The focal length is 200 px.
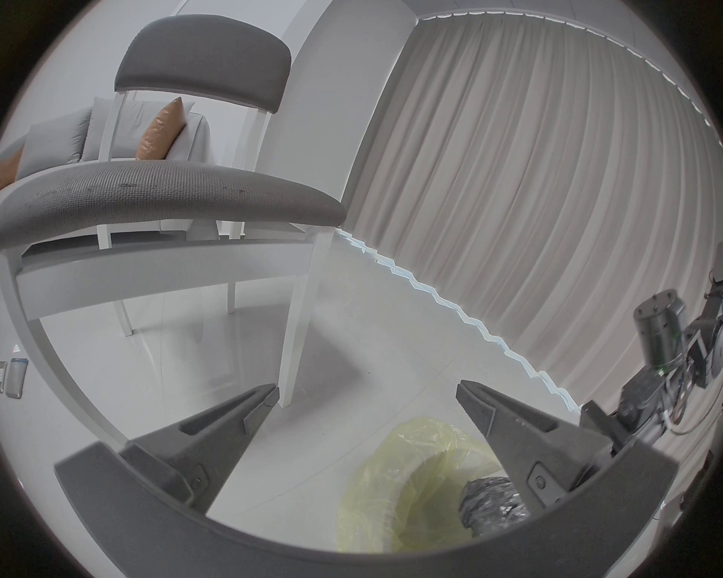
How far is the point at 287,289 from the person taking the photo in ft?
2.697

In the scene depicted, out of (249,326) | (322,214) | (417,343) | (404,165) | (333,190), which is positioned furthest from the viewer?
(333,190)

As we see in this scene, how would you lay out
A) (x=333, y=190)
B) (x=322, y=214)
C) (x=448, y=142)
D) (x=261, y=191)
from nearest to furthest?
(x=261, y=191) < (x=322, y=214) < (x=448, y=142) < (x=333, y=190)

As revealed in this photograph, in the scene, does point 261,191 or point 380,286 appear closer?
point 261,191

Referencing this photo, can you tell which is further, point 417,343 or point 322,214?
point 417,343

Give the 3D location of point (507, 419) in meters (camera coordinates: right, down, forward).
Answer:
(0.051, 0.045, 0.051)

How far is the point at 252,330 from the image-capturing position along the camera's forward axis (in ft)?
1.838

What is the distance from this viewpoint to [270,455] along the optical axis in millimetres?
295

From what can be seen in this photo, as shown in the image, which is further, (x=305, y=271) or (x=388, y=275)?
(x=388, y=275)

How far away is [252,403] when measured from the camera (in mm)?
70

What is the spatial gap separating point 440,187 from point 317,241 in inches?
56.34

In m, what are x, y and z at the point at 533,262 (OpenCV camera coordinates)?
(1.015, -0.173, 0.917)

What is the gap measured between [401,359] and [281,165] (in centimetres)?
172.8

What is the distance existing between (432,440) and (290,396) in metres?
0.315

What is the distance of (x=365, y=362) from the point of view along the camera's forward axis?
62.5 centimetres

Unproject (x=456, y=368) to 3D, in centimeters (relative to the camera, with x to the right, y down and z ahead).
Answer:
(40.4, 33.1, 75.0)

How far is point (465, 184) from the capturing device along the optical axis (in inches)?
44.98

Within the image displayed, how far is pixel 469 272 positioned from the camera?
48.45 inches

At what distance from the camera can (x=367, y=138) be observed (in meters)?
1.694

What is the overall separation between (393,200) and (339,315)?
4.075 feet

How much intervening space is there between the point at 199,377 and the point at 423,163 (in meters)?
1.794

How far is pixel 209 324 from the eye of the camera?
1.650 feet

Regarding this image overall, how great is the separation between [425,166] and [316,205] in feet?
5.171
